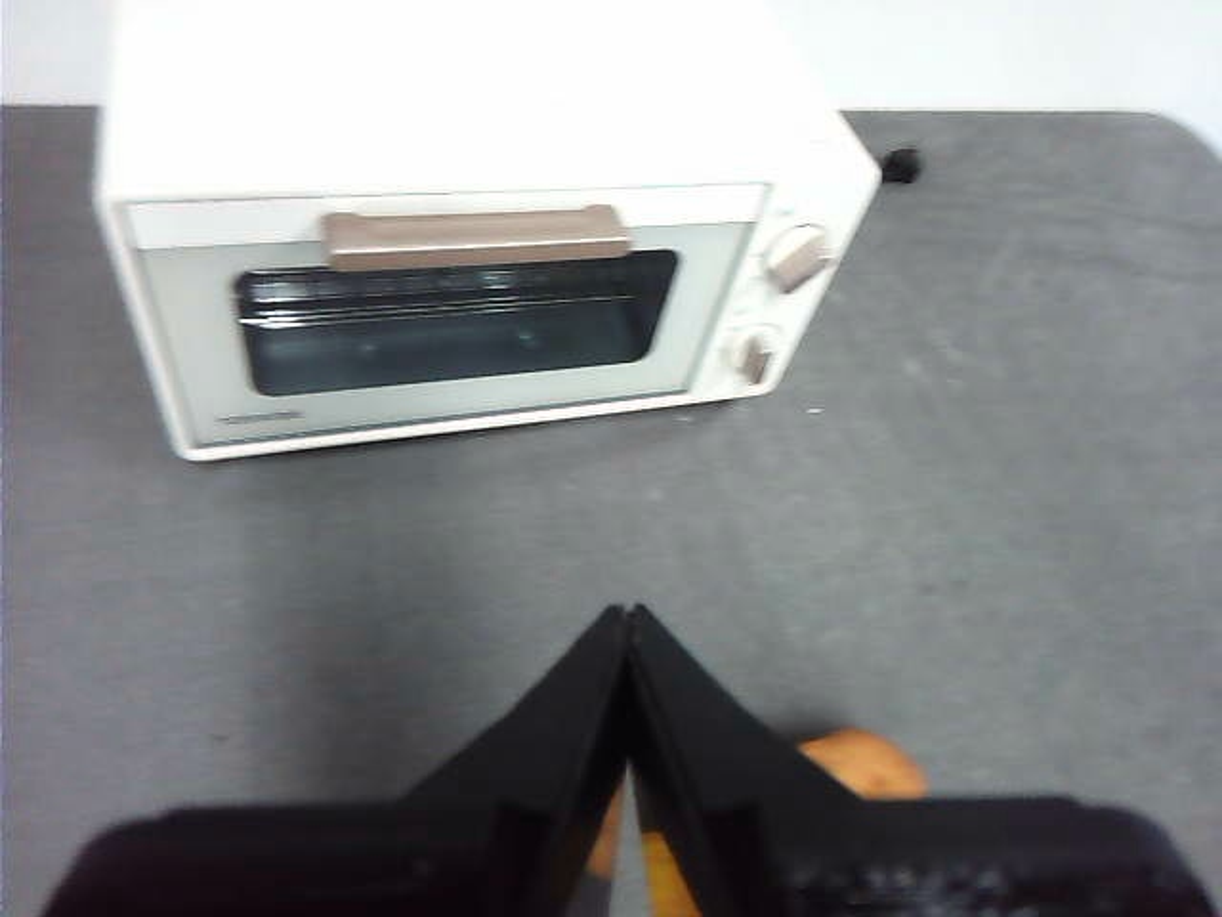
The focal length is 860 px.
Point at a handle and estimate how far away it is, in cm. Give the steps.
Pixel: (440, 239)
Edge pixels: (325, 242), (627, 233)
Size in the image = √((627 - 325)² + (242 - 233)²) = 302 px
True size ≈ 13.3 cm
Distance = focal length · true size / size in the image = 860 · 13.3 / 302 = 37.9 cm
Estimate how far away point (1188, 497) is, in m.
0.645
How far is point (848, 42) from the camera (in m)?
0.839
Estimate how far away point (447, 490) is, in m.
0.529
